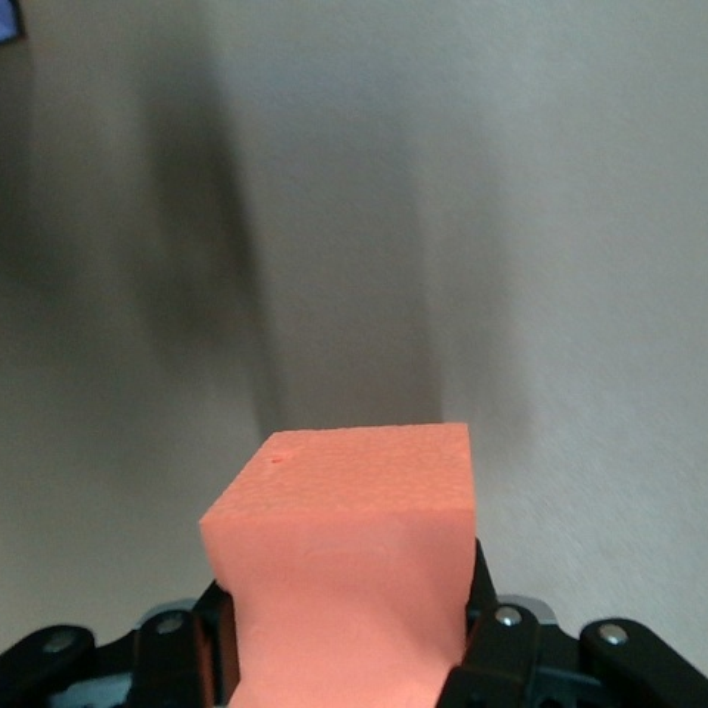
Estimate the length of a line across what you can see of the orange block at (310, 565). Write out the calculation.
Physical span ≈ 5.5 cm
Edges: (211, 565), (472, 565)
Apparent span = 472 − 211 = 261 px
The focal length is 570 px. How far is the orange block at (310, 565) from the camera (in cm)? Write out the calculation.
Depth = focal length × physical span / apparent span = 570 × 5.5 / 261 = 12.0 cm
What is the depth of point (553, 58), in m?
0.199
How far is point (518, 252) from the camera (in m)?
0.205
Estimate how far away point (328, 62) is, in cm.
20.8
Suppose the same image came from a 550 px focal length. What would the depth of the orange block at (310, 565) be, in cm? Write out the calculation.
Depth = focal length × physical span / apparent span = 550 × 5.5 / 261 = 11.6 cm
